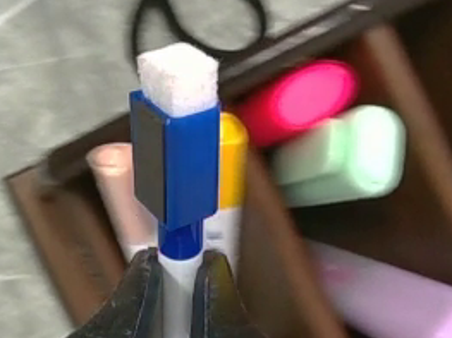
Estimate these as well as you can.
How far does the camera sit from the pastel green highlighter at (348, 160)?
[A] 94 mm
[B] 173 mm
[B] 173 mm
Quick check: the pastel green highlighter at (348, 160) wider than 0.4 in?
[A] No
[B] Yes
[B] Yes
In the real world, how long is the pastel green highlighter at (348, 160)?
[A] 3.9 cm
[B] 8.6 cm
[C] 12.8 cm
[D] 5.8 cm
[A] 3.9 cm
